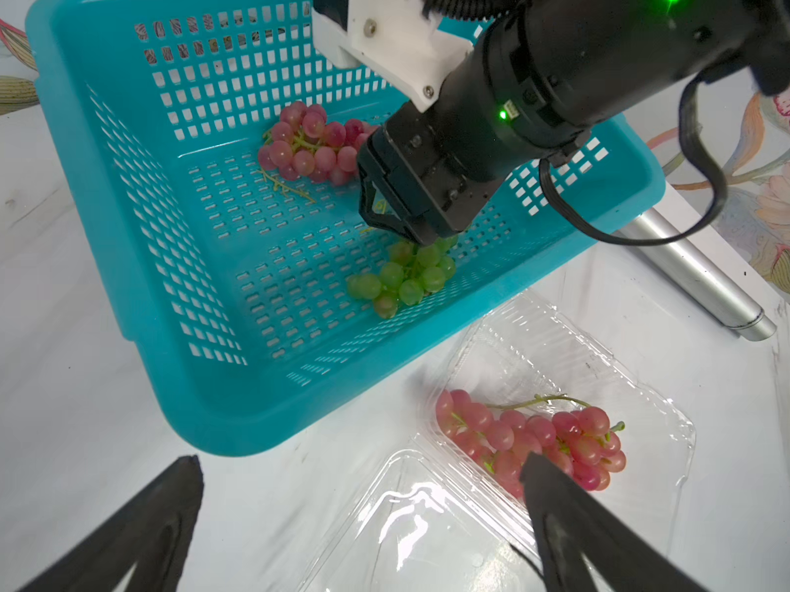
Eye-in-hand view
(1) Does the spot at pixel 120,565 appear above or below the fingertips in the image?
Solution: Below
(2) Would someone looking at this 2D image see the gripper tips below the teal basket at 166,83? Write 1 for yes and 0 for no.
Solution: 1
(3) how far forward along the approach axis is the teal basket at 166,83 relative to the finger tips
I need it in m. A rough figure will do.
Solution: Approx. 0.21 m
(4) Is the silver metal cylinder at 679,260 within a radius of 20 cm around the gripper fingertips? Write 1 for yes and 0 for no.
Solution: 0
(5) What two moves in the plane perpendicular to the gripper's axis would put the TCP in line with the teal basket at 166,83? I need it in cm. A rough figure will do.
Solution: 14 cm left / 10 cm up
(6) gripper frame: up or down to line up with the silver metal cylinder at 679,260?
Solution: Down
